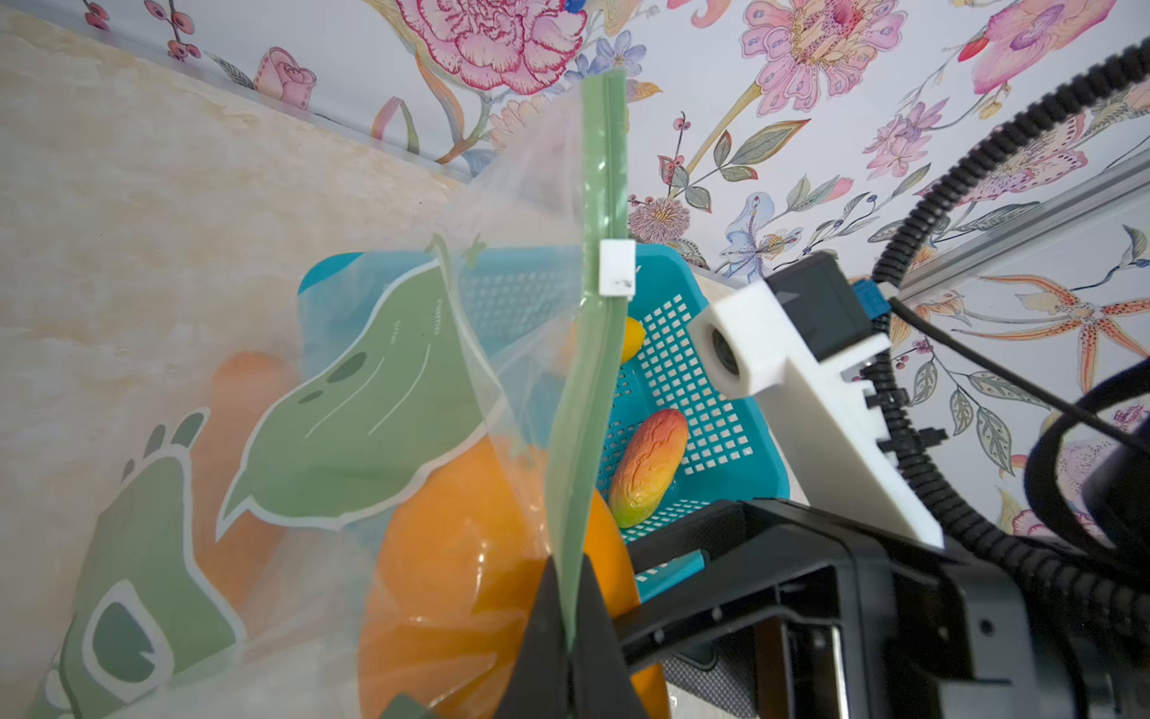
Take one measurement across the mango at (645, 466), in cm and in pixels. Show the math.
Physical size: about 4.8 cm
Edges: (623, 456), (672, 479)
Apparent size = sqrt((672 - 623)^2 + (479 - 456)^2) = 54 px
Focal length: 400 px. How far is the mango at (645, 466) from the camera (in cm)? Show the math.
Depth = focal length * physical size / apparent size = 400 * 4.8 / 54 = 35.6 cm
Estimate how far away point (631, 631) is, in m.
0.102
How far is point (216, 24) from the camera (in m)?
0.355
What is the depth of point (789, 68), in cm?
39.8
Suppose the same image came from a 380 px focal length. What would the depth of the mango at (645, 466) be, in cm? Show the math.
Depth = focal length * physical size / apparent size = 380 * 4.8 / 54 = 33.8 cm
